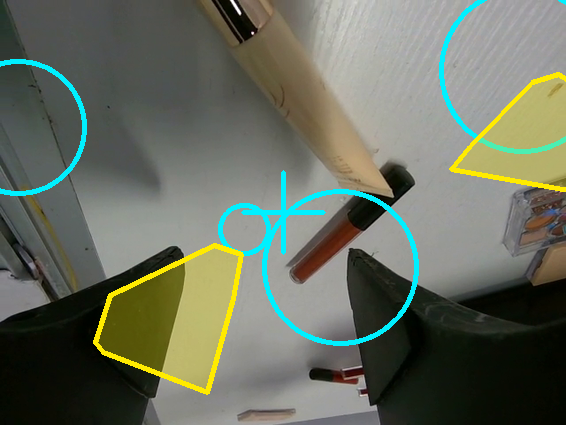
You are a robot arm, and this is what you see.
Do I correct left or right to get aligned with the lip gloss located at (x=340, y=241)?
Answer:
right
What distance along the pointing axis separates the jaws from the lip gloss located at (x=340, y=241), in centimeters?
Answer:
3.6
